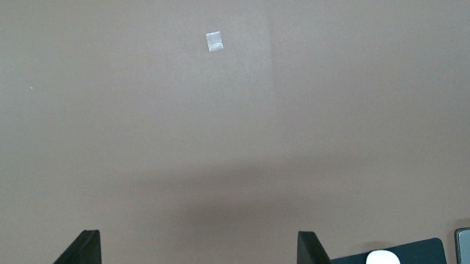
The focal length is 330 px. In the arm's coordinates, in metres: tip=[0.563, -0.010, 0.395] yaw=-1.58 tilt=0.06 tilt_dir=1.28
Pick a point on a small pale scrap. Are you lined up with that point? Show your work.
Small pale scrap: at (213, 38)
Spot straight below the gripper: (227, 132)
Gap right in the picture ≈ -0.021 m
Gap up in the picture ≈ 0.158 m
Picture right, in the arm's axes = (cos(yaw), sin(yaw)) = (cos(-1.58), sin(-1.58)) = (-0.009, -1.000)
Picture up, in the arm's axes = (-sin(yaw), cos(yaw)) = (1.000, -0.009)
Move = gap right × picture right + gap up × picture up = -0.021 × (-0.009, -1.000) + 0.158 × (1.000, -0.009) = (0.158, 0.020) m
New position = tip + move = (0.563, -0.010) + (0.158, 0.020) = (0.721, 0.010) m
Distance to move = √(0.158² + 0.020²) = 0.159 m
Lined up (within 0.02 m)? 0.159 ≥ 0.02, so no
